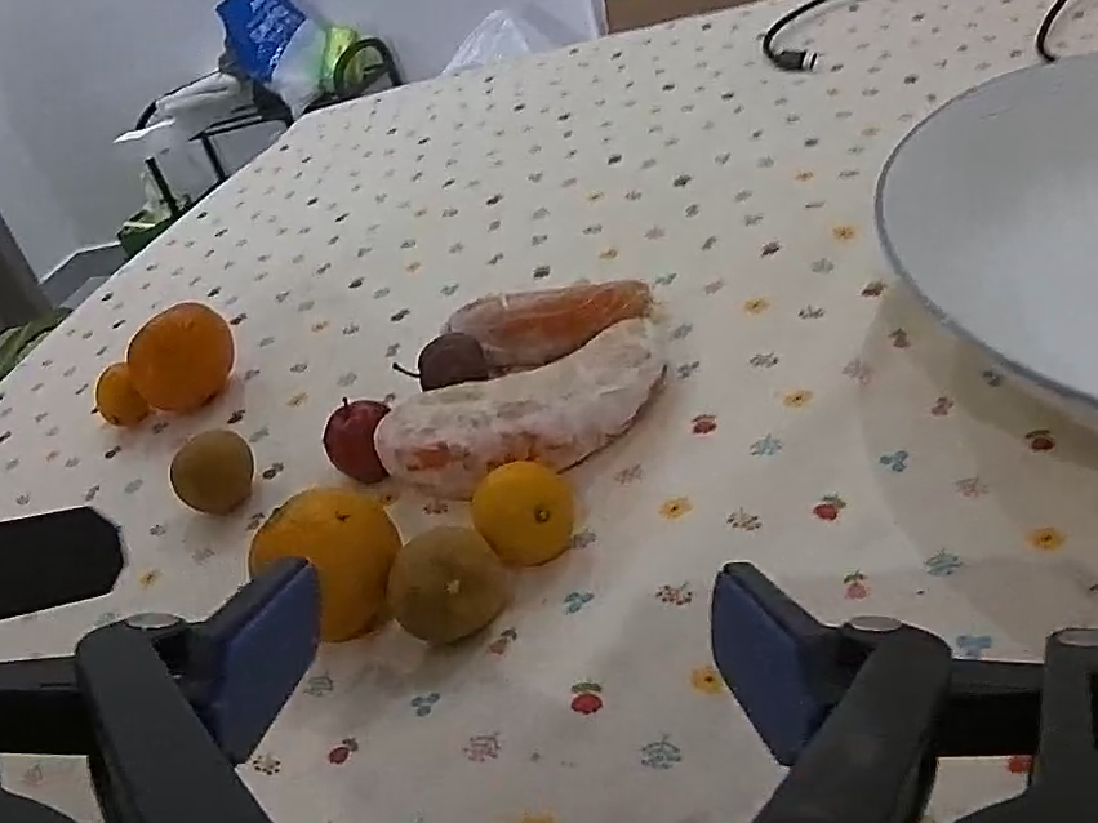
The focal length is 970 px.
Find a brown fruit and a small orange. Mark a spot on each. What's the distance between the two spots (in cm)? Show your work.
Brown fruit: pixel (443, 585), depth ≈ 21.4 cm
Small orange: pixel (521, 511), depth ≈ 22.7 cm
Difference across the image ≈ 2.3 cm
Depth difference = 22.7 - 21.4 = 1.3 cm
Total distance = √(difference across the image² + depth difference²) = √(2.3² + 1.3²) = 2.6 cm
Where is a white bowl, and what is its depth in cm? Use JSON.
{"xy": [1066, 165], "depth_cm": 27.6}
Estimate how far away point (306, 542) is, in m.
0.22
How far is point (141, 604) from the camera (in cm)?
27.0
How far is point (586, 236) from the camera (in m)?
0.37
